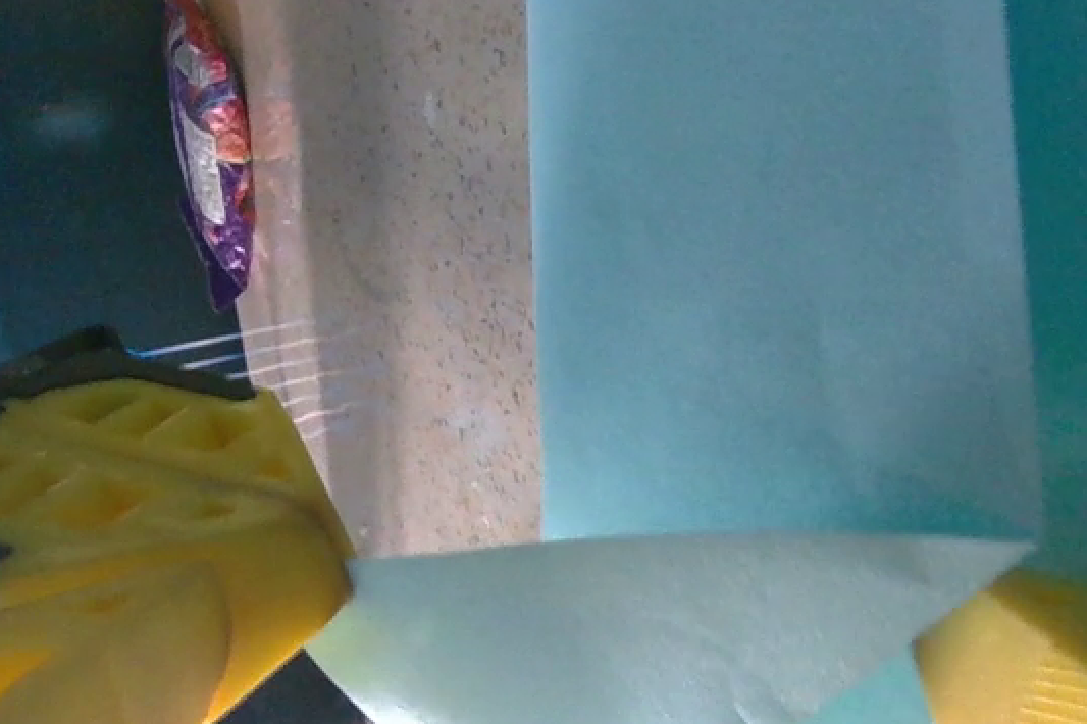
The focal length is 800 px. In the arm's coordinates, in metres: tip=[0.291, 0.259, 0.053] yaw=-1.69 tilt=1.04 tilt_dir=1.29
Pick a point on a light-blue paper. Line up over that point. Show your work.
Light-blue paper: pixel (790, 404)
Spot straight below the gripper: (590, 593)
Offset right in the picture ≈ -0.003 m
Offset up in the picture ≈ 0.015 m
Picture right, in the arm's axes = (cos(yaw), sin(yaw)) = (cos(-1.69), sin(-1.69)) = (-0.119, -0.993)
Picture up, in the arm's axes = (-sin(yaw), cos(yaw)) = (0.993, -0.119)
Move = offset right × picture right + offset up × picture up = -0.003 × (-0.119, -0.993) + 0.015 × (0.993, -0.119) = (0.015, 0.001) m
New position = tip + move = (0.291, 0.259) + (0.015, 0.001) = (0.306, 0.260) m
Distance to move = √(0.015² + 0.001²) = 0.015 m
Lined up to begin with (within 0.02 m)? 0.015 < 0.02, so yes
